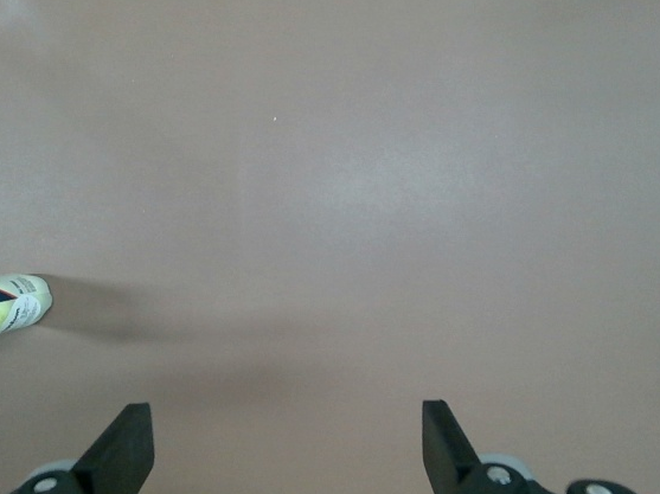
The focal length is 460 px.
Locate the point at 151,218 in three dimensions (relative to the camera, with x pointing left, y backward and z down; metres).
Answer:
(0.253, -0.640, -0.040)

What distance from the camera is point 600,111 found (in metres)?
0.65

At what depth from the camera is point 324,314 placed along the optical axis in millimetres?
648

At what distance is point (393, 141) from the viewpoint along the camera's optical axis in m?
0.64

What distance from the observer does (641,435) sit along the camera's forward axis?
0.66 metres

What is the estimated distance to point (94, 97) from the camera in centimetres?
63.6

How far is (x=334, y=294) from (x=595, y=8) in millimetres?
543

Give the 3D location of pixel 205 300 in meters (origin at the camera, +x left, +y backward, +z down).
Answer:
(0.176, -0.645, 0.075)

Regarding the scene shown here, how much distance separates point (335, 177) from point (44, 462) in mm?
586

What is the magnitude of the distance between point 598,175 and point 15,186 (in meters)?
0.83

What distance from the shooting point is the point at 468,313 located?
651mm

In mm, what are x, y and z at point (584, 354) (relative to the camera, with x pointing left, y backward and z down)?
(-361, -656, 153)

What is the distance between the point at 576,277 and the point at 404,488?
15.20 inches

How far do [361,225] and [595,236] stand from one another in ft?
1.08

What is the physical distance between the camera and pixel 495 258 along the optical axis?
650 mm

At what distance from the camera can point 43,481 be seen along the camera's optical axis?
0.10 metres

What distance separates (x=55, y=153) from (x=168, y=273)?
0.24m

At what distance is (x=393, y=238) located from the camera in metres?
0.65
